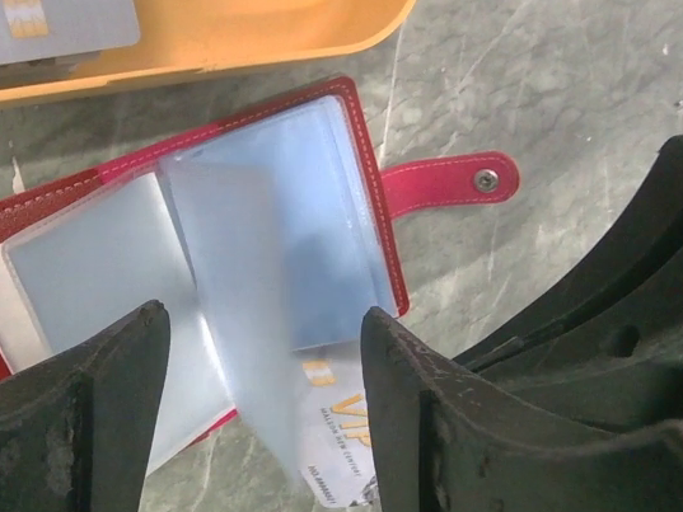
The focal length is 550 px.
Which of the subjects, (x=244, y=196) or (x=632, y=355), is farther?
(x=244, y=196)

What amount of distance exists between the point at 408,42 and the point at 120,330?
0.560 ft

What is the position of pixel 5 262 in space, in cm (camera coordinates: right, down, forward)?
(-9.6, 0.2, 14.8)

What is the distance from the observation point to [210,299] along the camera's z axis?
186 millimetres

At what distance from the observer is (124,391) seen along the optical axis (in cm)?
10.6

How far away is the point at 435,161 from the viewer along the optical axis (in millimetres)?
231

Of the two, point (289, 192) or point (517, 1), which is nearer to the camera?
point (289, 192)

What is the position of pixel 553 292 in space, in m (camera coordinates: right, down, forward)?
(0.061, 0.011, 0.165)

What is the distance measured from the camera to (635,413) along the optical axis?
0.506ft

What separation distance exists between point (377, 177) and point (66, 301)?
0.414ft

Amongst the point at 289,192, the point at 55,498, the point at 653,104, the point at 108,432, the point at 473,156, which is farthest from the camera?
the point at 653,104

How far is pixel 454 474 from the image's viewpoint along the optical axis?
70 mm

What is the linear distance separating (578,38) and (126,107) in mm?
227

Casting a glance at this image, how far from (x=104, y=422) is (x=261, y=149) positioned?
112mm

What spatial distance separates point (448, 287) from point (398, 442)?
168 mm

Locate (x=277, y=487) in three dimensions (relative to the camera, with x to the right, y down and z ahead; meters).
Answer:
(-0.027, 0.097, 0.229)

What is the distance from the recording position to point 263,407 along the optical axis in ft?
0.639

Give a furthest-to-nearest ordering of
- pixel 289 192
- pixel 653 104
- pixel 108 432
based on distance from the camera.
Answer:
pixel 653 104, pixel 289 192, pixel 108 432

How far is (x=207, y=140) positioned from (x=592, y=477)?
15.7cm

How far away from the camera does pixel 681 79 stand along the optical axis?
0.340 metres

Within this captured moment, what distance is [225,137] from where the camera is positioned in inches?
6.97

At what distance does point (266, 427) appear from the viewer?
199 millimetres

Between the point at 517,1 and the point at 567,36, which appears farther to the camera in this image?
the point at 567,36
